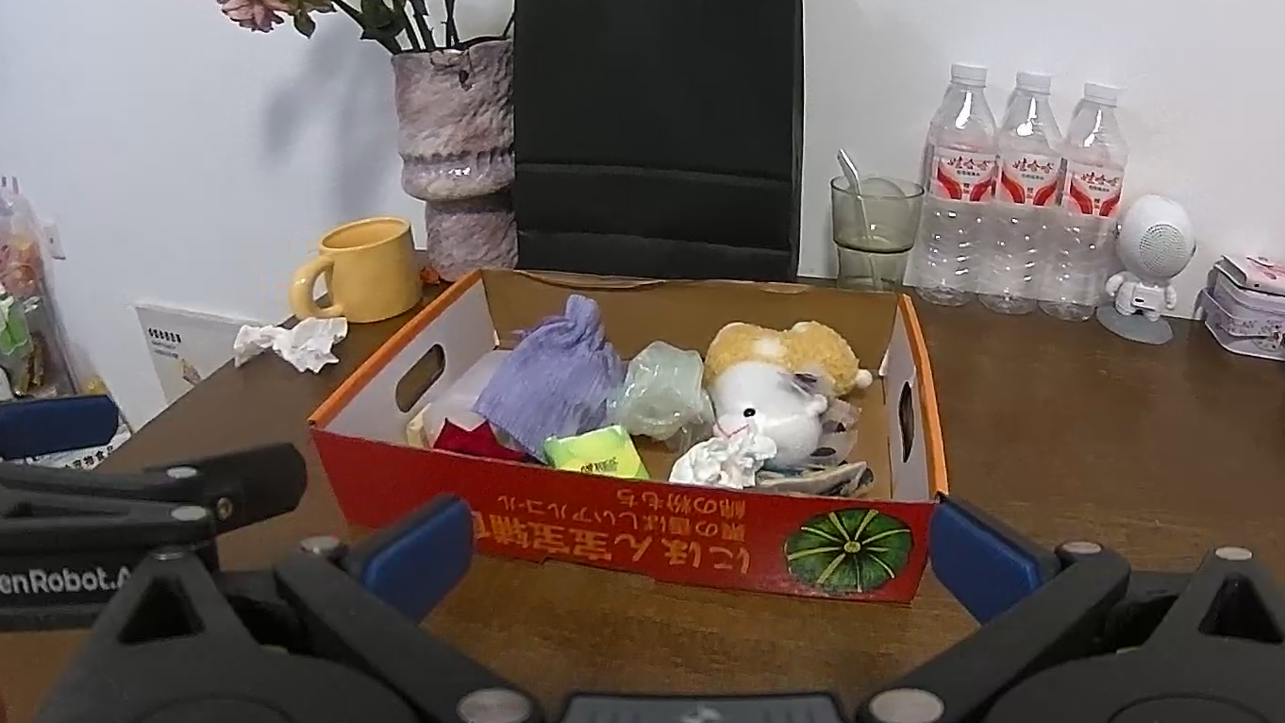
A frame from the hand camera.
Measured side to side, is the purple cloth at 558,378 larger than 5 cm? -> Yes
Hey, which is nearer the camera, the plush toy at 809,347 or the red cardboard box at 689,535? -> The red cardboard box sits closer.
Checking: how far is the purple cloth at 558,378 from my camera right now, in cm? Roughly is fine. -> Roughly 43 cm.
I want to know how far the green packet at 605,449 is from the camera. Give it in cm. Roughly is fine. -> 38 cm.
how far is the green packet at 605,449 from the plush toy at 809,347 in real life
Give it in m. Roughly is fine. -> Looks like 0.15 m.
